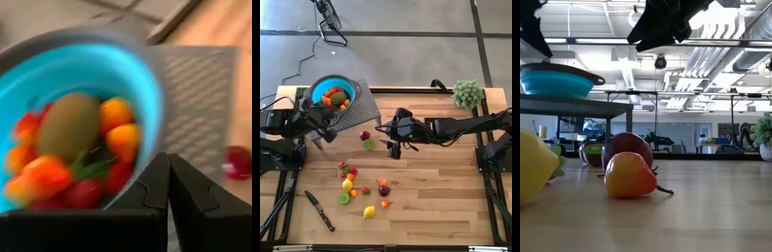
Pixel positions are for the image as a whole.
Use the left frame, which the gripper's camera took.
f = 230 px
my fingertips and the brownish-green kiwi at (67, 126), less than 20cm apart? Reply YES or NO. YES
